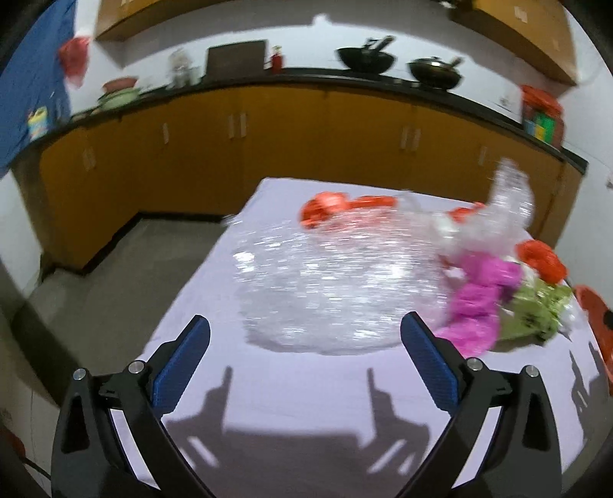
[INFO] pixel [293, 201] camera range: 38.3 centimeters
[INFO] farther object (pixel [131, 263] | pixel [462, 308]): Pixel [131, 263]
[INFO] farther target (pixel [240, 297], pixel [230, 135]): Pixel [230, 135]
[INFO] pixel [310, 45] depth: 106.8 centimeters
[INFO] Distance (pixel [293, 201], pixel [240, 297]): 21.1 centimeters
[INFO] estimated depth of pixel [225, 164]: 103.9 centimeters
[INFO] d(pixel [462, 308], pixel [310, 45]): 160.0 centimeters
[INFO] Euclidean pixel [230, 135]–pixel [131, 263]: 83.6 centimeters
